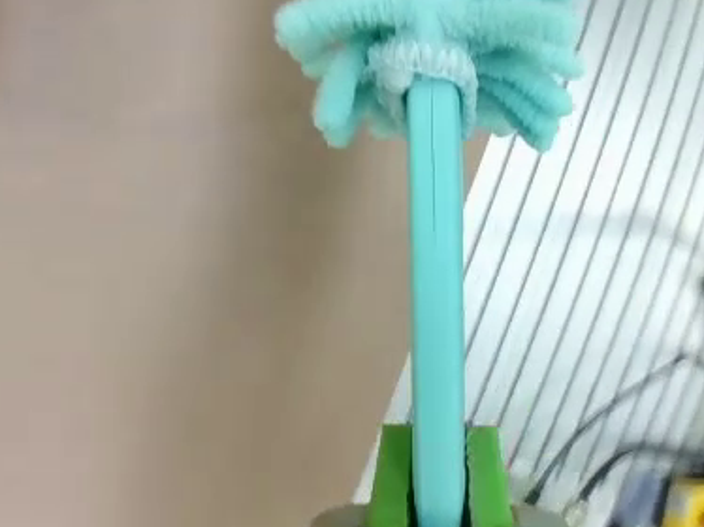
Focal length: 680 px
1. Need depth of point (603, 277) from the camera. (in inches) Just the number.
25
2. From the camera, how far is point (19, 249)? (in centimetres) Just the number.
39
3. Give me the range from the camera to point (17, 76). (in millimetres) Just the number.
376
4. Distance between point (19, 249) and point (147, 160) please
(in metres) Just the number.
0.10
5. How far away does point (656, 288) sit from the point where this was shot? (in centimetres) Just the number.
65
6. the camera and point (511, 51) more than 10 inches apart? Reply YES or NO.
NO
